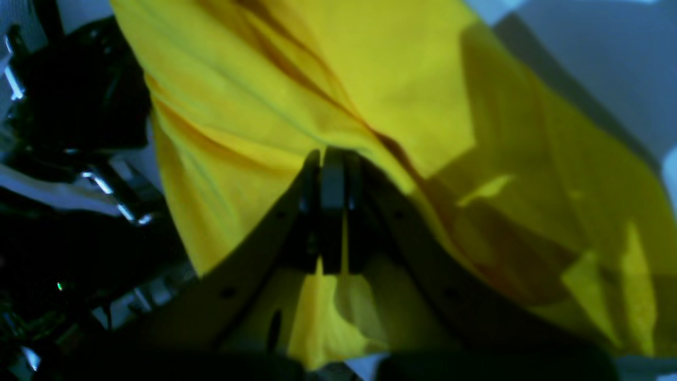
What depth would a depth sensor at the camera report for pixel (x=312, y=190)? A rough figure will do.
4 inches
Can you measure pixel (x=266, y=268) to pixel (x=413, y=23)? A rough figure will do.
3 inches
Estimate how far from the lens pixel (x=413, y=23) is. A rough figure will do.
3 inches
